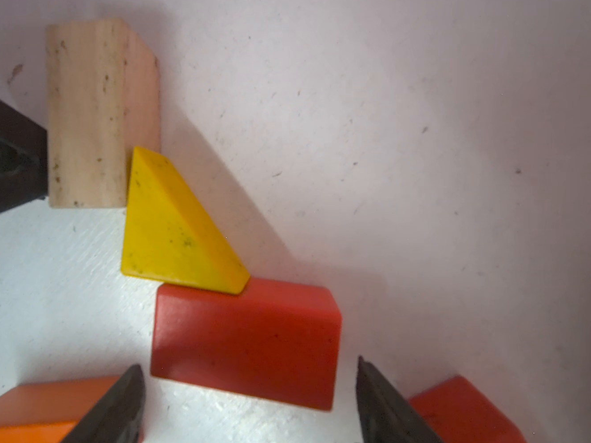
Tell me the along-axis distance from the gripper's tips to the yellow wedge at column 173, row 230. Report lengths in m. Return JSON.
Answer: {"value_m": 0.023}
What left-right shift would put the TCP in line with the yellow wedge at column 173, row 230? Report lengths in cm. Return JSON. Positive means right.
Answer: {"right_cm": -2.8}
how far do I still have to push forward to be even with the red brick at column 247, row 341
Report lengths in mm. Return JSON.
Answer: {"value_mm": 5}
